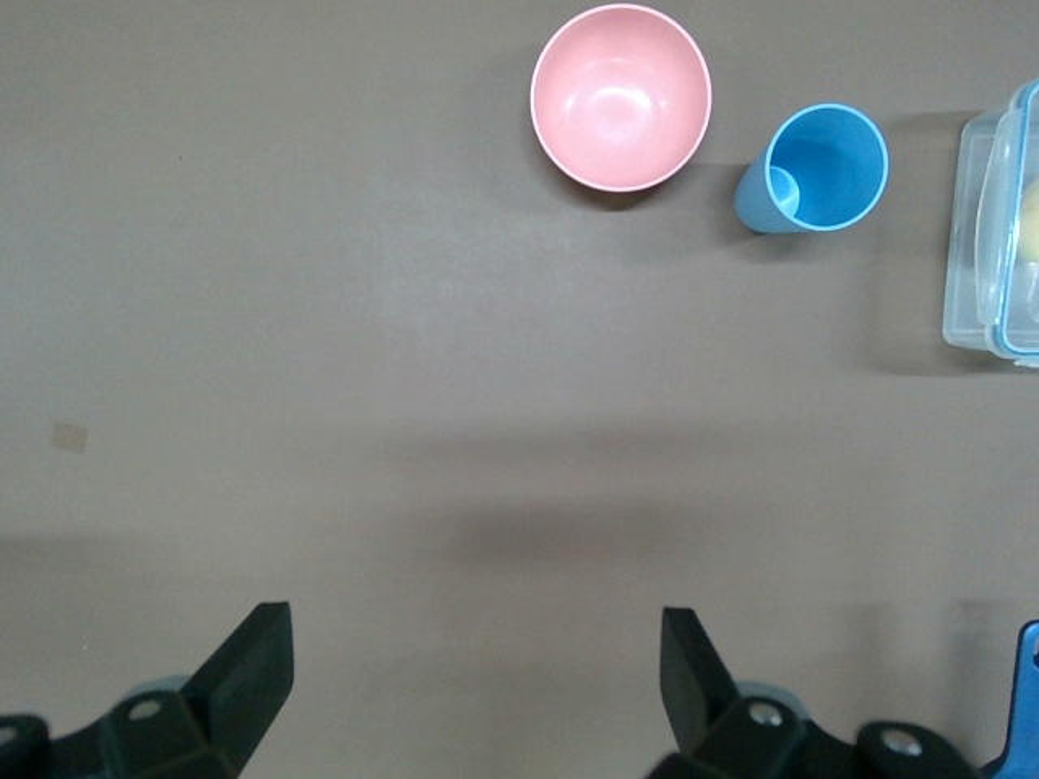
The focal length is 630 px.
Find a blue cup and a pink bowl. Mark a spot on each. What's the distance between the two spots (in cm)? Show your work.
Blue cup: pixel (817, 179), depth: about 49.0 cm
Pink bowl: pixel (622, 80), depth: about 49.7 cm
Gap in the image plane: about 17.2 cm
Depth gap = 49.7 - 49.0 = 0.7 cm
Straight-line distance = sqrt(gap in the image plane^2 + depth gap^2) = sqrt(17.2^2 + 0.7^2) = 17.2 cm
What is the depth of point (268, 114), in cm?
51.8
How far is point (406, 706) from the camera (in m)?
0.57
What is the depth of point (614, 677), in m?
0.57
